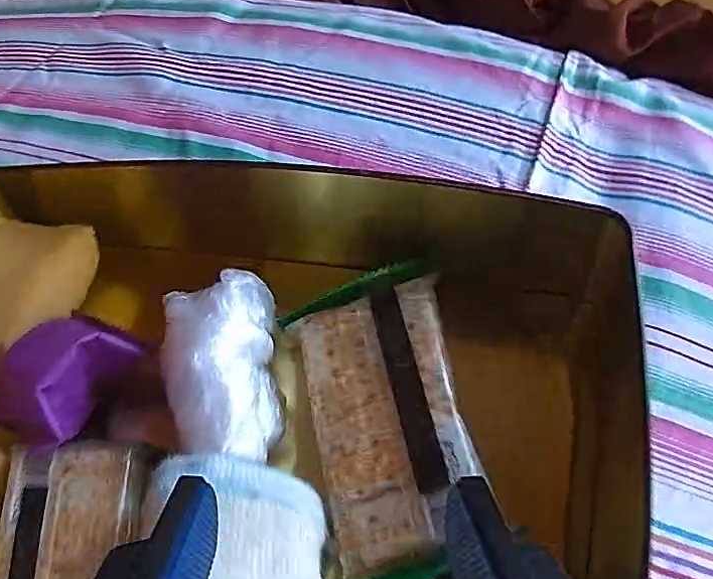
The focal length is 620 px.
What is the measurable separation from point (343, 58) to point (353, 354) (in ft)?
0.700

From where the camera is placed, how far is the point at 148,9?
1.362 ft

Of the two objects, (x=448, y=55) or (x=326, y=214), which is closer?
(x=326, y=214)

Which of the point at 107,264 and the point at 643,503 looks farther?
the point at 107,264

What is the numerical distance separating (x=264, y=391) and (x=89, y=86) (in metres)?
0.278

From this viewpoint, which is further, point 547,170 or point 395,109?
point 395,109

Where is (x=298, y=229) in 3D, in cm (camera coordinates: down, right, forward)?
(-2.4, -2.3, 24.3)

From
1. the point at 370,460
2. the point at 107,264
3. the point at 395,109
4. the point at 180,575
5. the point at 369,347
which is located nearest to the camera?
the point at 180,575

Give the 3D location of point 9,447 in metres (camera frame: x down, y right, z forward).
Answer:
(0.056, -0.125, 0.194)

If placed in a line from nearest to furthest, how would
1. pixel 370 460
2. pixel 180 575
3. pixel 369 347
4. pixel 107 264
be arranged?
pixel 180 575 → pixel 370 460 → pixel 369 347 → pixel 107 264

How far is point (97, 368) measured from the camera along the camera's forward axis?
20.5cm

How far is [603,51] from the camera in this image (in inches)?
13.57

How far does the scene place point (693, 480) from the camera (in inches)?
7.52

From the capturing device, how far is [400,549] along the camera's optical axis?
0.167 meters

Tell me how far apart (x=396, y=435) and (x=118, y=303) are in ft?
0.463

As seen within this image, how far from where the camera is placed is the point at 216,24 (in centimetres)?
38.7

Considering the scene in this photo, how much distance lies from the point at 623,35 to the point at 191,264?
29.3 cm

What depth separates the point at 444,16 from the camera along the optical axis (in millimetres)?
424

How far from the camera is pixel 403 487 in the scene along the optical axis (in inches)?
6.91

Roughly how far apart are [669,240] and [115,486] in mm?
247

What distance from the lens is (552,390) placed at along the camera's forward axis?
21.7cm

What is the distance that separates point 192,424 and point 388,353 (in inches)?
2.63

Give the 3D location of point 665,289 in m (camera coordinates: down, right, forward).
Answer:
(-0.001, 0.130, 0.239)
